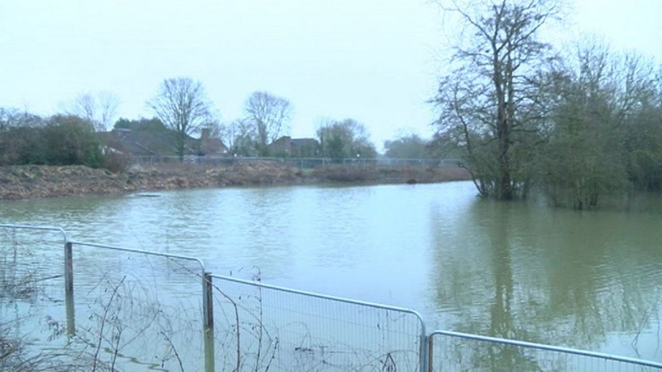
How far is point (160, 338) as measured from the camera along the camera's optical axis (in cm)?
634

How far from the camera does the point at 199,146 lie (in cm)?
6425

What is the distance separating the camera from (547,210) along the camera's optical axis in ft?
77.7

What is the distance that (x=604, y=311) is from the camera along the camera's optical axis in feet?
26.6

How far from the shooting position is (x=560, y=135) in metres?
24.0

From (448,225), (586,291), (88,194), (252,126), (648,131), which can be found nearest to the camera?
(586,291)

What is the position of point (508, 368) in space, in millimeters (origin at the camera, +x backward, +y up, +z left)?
(-5516, -1700, -1652)

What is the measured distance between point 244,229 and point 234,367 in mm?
12182

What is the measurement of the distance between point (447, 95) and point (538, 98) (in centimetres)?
417

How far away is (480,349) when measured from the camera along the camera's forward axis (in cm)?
598

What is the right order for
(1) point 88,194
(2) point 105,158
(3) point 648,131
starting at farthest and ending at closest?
(2) point 105,158
(1) point 88,194
(3) point 648,131

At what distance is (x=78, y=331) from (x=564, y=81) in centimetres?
2511

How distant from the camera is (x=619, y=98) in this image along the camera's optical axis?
28828 mm

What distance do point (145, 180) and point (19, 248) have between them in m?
31.4

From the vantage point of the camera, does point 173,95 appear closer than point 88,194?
No

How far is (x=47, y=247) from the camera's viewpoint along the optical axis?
11961 mm

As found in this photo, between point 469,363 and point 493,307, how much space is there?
2968 millimetres

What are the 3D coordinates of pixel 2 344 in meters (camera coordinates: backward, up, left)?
(-4.88, -1.31, 2.70)

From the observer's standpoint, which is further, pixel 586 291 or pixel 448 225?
pixel 448 225

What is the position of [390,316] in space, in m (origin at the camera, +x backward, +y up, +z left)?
(-6.71, -1.48, -0.67)

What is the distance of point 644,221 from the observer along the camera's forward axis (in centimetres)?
1914

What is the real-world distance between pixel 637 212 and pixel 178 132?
160 ft
